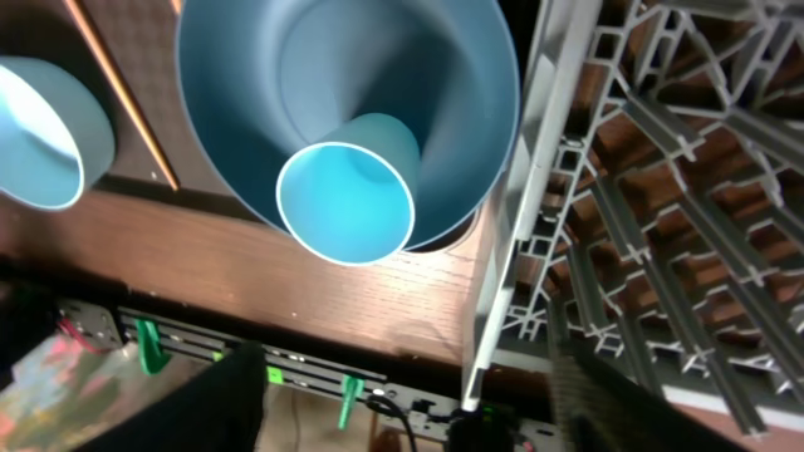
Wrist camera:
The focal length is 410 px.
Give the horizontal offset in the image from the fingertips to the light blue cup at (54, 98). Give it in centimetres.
My estimate is 24.1 centimetres to the left.
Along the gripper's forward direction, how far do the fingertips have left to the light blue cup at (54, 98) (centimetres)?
21.8 centimetres or so.
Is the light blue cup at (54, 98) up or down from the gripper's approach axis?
It's up in the gripper's frame.
